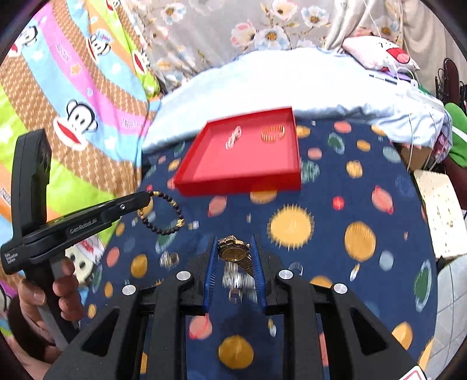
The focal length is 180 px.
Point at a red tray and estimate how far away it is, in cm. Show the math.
Location: (255, 165)
Edges: (185, 155), (298, 148)
Span in the image = sqrt((298 - 185)^2 + (155 - 148)^2) = 113 px
True span ≈ 25.2 cm
Distance = focal length * true span / span in the image = 180 * 25.2 / 113 = 40.1 cm
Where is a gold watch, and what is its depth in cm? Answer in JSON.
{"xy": [234, 250], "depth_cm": 12.7}
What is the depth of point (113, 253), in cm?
34.5
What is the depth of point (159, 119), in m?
0.687
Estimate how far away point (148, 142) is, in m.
0.576
